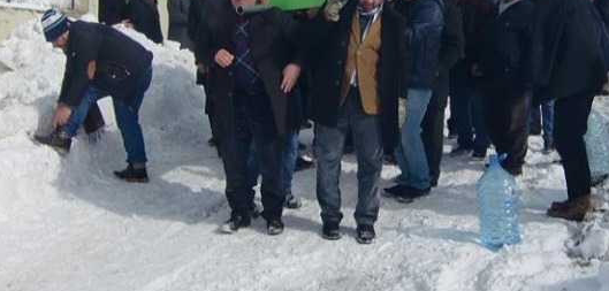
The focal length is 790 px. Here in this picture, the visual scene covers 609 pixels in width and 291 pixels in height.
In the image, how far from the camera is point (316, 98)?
523cm

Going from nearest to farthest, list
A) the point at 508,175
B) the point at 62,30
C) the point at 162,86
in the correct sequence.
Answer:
the point at 508,175, the point at 62,30, the point at 162,86

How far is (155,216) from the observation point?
6.24 metres

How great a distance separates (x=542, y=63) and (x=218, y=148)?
132 inches

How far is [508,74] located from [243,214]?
2.22 metres

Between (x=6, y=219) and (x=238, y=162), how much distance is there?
1905 mm

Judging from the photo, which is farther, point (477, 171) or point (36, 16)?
point (36, 16)

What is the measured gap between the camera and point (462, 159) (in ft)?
23.9

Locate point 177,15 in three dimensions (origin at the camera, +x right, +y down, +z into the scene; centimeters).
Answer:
(-164, -169, 1023)

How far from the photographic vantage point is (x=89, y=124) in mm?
7228

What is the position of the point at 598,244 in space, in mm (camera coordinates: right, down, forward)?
(1756, 593, 4650)

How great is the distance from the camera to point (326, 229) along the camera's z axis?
5393 mm

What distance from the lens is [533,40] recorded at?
17.8ft

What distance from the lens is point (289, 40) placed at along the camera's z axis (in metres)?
5.44

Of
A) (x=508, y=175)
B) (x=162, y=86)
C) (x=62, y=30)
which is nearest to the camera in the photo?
(x=508, y=175)

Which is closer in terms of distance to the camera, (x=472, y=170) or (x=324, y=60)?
(x=324, y=60)

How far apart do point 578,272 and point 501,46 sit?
2069 mm

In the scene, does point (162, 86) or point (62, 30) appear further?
point (162, 86)

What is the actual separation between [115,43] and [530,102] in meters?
3.42

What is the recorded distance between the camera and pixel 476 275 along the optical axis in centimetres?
446

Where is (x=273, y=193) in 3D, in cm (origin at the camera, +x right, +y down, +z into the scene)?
(-22, 34, 557)

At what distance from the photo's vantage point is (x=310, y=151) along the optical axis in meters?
7.86

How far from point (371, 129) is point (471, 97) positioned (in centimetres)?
234
